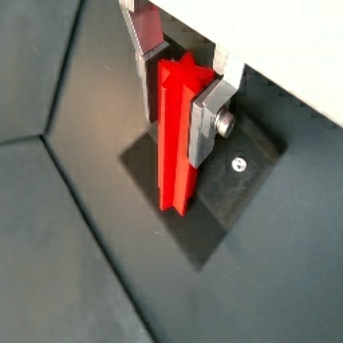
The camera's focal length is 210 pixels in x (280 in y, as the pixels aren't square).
Prompt: The spot at <75, 237> vs the spot at <234, 215>, which is nearer the lens?
Response: The spot at <234, 215>.

Prompt: Please report the distance between the lens and the small screw at pixel <239, 165>. Use centimeters.
Response: I'd say 18.3 cm.

Prompt: What's the depth to the spot at <173, 161> in centimeters?
Response: Maybe 16.7 cm.

Prompt: The spot at <170, 311> — depth in centimeters?
Response: Close to 25.0 cm.

Prompt: The spot at <149, 17> vs the spot at <91, 283>: is the first one nearer the camera?
Response: Yes

Prompt: is the spot at <134, 325> further away than 37 cm from cam
Response: No

Prompt: In the actual world, the small screw at pixel <239, 165> is how far from the spot at <91, 283> in centimeters?
Response: Somewhere around 22.4 cm.

